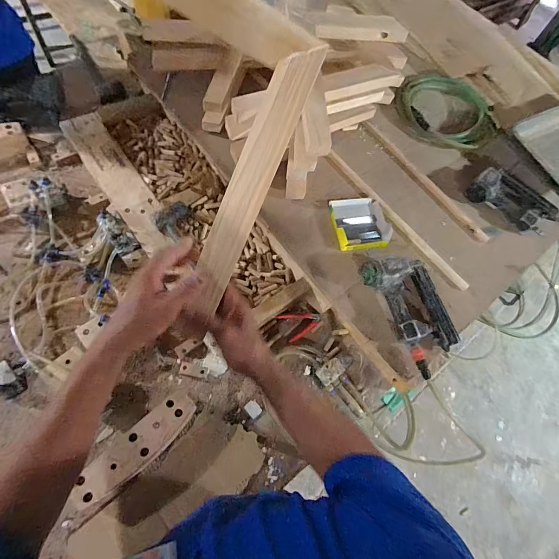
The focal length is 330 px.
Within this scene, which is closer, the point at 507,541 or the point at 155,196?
the point at 155,196

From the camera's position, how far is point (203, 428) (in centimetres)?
72.6

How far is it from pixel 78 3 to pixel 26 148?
2.338 feet

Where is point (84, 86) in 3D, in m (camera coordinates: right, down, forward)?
(-0.610, -0.605, 1.036)

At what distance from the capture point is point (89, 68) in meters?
1.074

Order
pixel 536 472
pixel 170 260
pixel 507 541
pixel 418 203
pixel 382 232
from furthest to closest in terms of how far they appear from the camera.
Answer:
pixel 536 472, pixel 507 541, pixel 418 203, pixel 382 232, pixel 170 260

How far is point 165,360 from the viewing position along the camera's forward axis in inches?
30.39

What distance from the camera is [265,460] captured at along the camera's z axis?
0.720 meters

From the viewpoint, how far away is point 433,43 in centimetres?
117.4

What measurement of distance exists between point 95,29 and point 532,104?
4.981ft

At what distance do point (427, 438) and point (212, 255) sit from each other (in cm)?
160.8

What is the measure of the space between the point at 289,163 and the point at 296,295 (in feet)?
1.064

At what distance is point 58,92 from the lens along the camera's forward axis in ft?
3.343

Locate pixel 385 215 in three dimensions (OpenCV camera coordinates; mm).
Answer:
(277, -168, 863)

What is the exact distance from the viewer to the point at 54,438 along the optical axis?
0.364 m

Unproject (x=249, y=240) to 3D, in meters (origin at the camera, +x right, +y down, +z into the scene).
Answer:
(-0.080, -0.103, 0.878)

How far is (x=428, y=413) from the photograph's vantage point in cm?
164.3

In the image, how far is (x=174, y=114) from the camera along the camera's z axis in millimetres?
988

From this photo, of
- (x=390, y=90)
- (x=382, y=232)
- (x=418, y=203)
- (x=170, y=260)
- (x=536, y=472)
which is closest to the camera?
(x=170, y=260)

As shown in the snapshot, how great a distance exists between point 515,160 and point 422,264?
0.531 metres

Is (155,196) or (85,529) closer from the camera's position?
(85,529)

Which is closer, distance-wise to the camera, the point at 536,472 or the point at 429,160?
the point at 429,160

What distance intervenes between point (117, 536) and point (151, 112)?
109.3 centimetres
